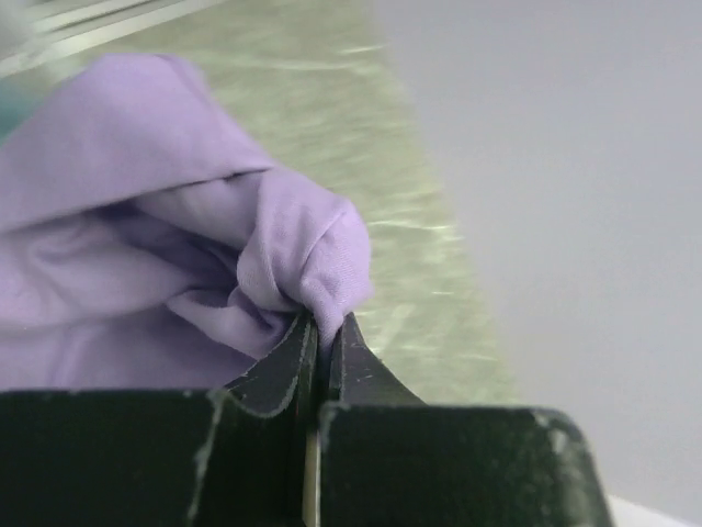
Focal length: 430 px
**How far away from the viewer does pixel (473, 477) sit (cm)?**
3.0 cm

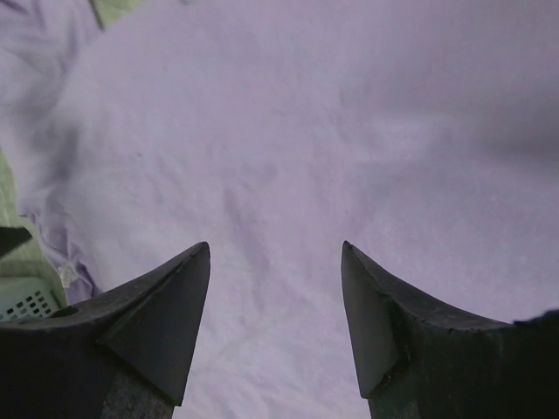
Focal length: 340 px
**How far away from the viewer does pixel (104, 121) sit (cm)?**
32.0 cm

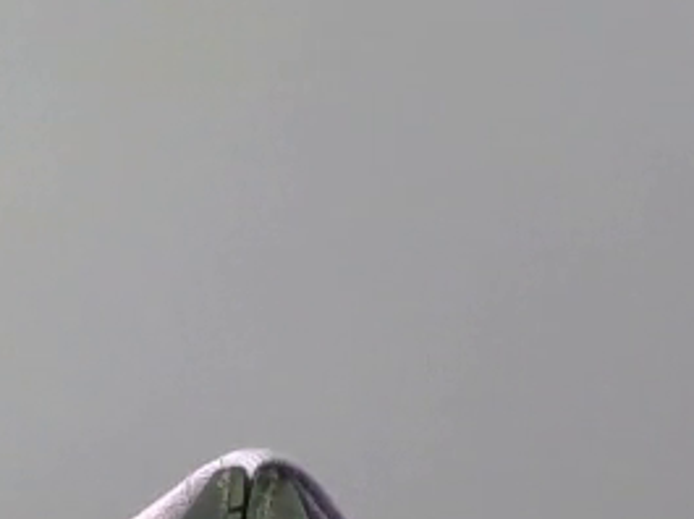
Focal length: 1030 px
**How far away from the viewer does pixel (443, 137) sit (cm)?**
64.6 cm

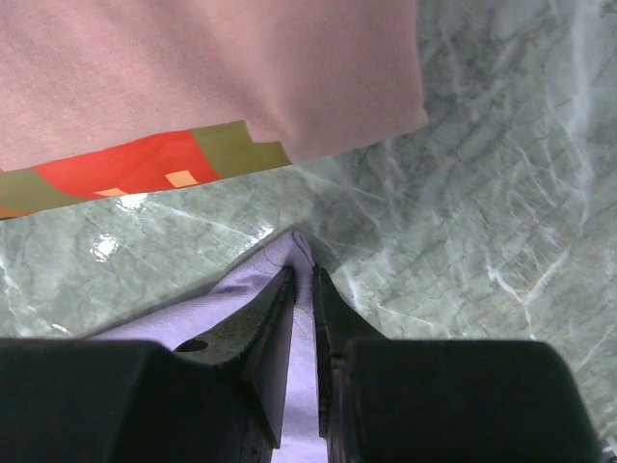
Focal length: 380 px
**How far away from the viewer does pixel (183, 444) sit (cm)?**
4.4 cm

